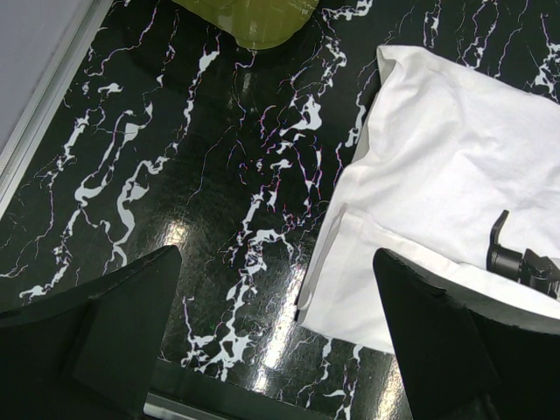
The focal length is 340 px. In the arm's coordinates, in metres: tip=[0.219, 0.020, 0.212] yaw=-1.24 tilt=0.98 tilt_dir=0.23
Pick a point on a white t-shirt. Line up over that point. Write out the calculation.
White t-shirt: pixel (459, 148)
Spot straight below the gripper: (249, 252)
Gap right in the image ~ 0.240 m
Gap up in the image ~ 0.120 m
Image right, in the arm's axes = (cos(yaw), sin(yaw)) = (cos(-1.24), sin(-1.24)) = (0.325, -0.946)
Image up, in the arm's axes = (-sin(yaw), cos(yaw)) = (0.946, 0.325)
Move = gap right * image right + gap up * image up = 0.240 * (0.325, -0.946) + 0.120 * (0.946, 0.325) = (0.192, -0.188) m
Goal = tip + move = (0.219, 0.020) + (0.192, -0.188) = (0.411, -0.168) m
Distance to move = sqrt(0.192**2 + (-0.188)**2) = 0.269 m
Lined up already (within 0.02 m)? 0.269 >= 0.02, so no
